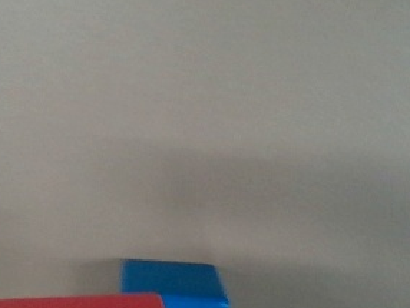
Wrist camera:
Input: Please identify which of point (198,301) and point (237,176) is nearest the camera. Answer in a sentence.
Output: Point (198,301) is nearer.
Input: Give me the range from the camera to point (265,66). Report lengths in inches. Tell me briefly.
Output: Maybe 11.2in.
Input: Find the distance between point (265,66) and point (198,301). Report lengths in inches. Tell me briefly.
Output: Roughly 4.7in in a straight line.
Input: From where this photo was taken, how far away is point (220,119), in inches? Tell me briefly.
Output: 11.3in or so.
Input: How far off is point (258,117) from whoever took this picture, in inches? Tell me briefly.
Output: About 11.3in.
Input: For this image, determine the depth of point (200,271). Report lengths in inches. Tell me briefly.
Output: About 11.2in.
Input: I want to know how far point (397,48) is from the camera. Report lengths in inches. Tell me briefly.
Output: Roughly 11.4in from the viewpoint.
